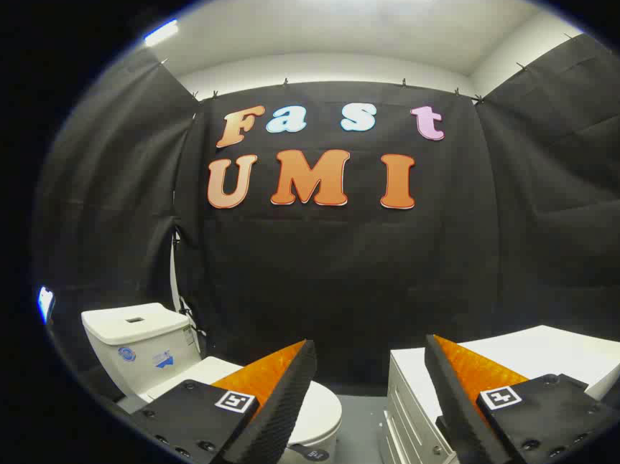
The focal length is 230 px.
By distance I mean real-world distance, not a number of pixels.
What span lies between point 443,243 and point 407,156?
1.748 feet

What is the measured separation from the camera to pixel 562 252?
0.478 meters

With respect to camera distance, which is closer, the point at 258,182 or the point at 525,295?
the point at 525,295

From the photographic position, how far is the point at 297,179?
3.720 ft

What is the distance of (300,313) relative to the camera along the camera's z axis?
1.090m

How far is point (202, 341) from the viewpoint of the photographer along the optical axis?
1.247 meters

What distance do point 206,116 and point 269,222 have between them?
3.335 feet

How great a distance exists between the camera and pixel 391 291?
993mm

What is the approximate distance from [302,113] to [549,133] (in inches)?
50.53

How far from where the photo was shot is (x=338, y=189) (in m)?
1.084

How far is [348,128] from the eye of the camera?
3.634 ft

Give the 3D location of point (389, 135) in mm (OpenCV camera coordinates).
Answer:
(378, -590, 1060)

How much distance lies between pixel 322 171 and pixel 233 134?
666 mm

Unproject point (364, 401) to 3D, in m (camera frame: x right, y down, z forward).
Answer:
(0.220, 1.097, 0.939)

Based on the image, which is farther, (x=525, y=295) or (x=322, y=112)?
(x=322, y=112)

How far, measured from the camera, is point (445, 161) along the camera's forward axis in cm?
99.1
